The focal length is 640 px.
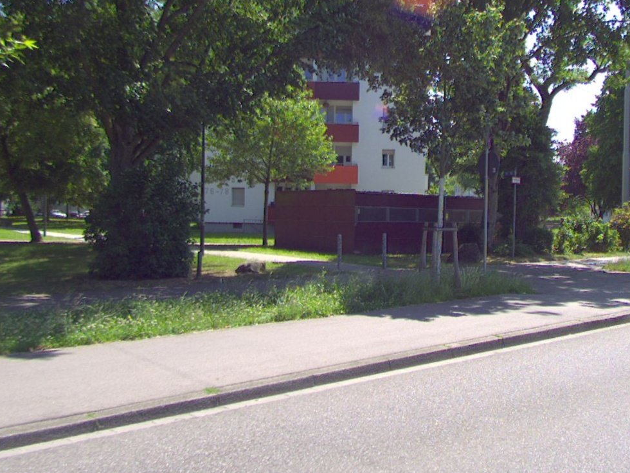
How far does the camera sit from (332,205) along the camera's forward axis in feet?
75.7

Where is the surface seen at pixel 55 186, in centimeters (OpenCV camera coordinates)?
(-1087, -202, 2730)

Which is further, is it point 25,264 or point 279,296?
point 25,264

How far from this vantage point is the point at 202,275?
14.1 meters

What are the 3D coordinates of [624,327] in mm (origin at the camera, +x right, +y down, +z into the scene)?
(4548, 1282, 9230)

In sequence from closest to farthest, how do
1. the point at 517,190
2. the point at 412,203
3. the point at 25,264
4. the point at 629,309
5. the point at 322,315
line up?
the point at 322,315 → the point at 629,309 → the point at 25,264 → the point at 517,190 → the point at 412,203

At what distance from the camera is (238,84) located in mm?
13416

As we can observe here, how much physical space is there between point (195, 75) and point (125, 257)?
386 cm

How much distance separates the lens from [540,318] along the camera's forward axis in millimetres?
9112

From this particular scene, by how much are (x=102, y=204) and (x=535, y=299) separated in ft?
29.2

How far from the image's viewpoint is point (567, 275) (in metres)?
15.8

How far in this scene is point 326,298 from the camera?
1039cm

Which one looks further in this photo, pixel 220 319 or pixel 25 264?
pixel 25 264

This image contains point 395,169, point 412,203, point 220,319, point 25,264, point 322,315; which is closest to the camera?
point 220,319

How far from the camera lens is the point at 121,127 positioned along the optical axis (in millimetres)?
13632

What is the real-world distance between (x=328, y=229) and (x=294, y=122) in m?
6.78

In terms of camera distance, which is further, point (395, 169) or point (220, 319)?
point (395, 169)

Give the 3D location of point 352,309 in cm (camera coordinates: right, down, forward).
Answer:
(57, 106, 958)

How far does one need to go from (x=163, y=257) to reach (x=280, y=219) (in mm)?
12437

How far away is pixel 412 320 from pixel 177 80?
7.48m

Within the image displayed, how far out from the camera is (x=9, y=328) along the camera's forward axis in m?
7.24

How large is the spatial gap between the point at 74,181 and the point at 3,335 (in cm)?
2133

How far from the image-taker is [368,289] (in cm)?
1076
